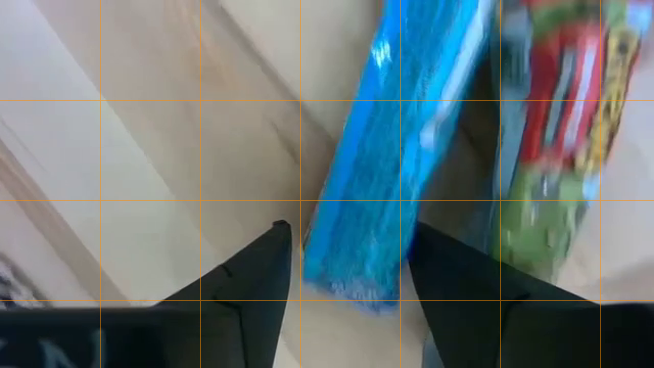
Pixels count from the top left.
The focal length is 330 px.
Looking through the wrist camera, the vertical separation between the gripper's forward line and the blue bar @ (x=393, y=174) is 1.1 inches up.
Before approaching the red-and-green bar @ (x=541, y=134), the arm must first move 1.5 inches to the right and 1.5 inches up.
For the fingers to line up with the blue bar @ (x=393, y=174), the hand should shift 0.3 inches to the right.
